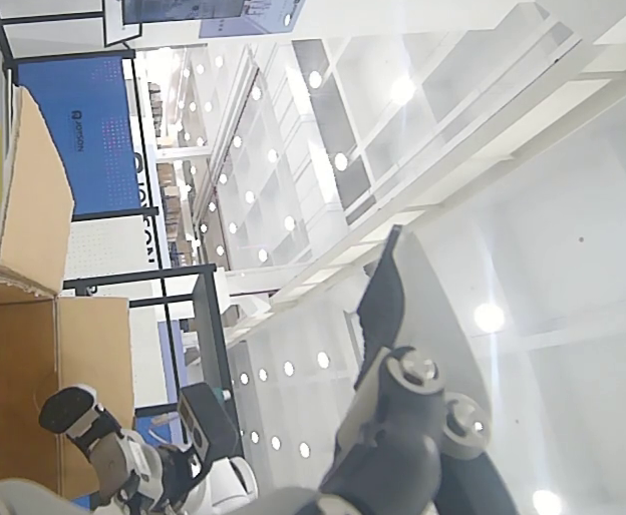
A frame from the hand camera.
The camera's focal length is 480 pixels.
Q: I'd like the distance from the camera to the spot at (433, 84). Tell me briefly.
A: Approximately 16.4 ft.
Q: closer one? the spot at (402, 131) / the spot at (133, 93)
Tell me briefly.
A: The closer one is the spot at (133, 93).
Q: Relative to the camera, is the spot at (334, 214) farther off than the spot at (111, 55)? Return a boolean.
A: True
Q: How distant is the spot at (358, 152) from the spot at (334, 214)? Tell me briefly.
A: Best guess: 2.6 ft.
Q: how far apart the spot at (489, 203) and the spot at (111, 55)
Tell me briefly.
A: ~12.9 ft
